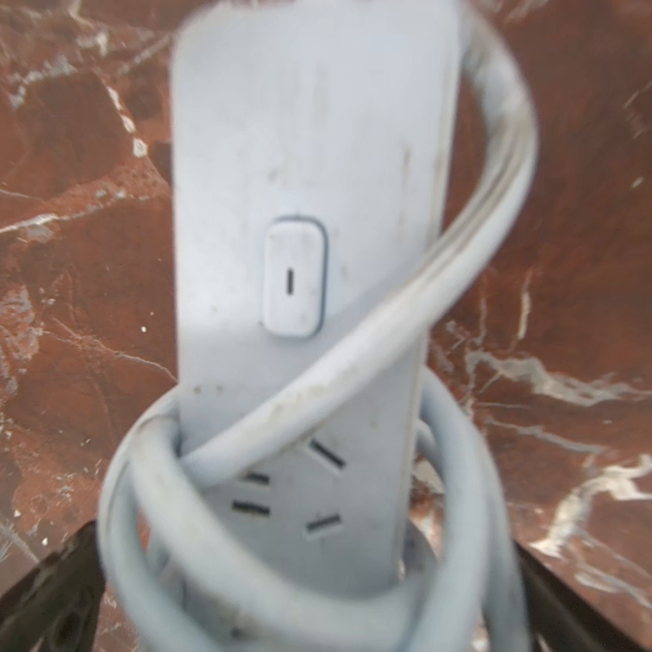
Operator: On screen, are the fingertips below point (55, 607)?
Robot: no
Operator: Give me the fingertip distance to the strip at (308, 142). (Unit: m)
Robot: 0.087 metres
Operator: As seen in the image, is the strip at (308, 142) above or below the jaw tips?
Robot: above
